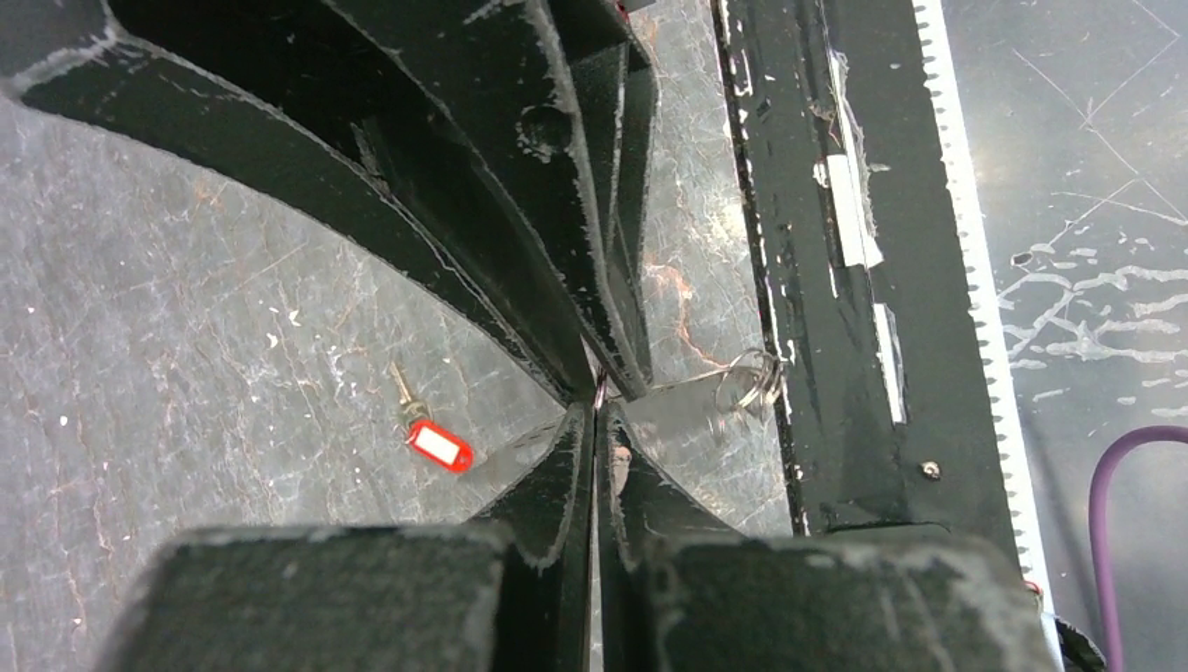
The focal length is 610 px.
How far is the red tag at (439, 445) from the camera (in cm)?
42.7
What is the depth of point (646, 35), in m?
0.401
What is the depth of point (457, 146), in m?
0.111
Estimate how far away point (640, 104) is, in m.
0.141
